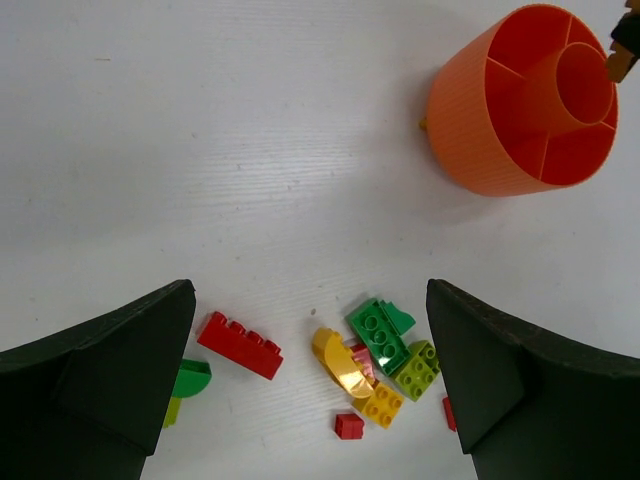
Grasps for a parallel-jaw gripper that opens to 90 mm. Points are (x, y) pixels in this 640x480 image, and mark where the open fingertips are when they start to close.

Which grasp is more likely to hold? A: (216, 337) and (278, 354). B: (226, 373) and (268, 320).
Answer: B

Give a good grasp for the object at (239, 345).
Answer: [[223, 367], [253, 315]]

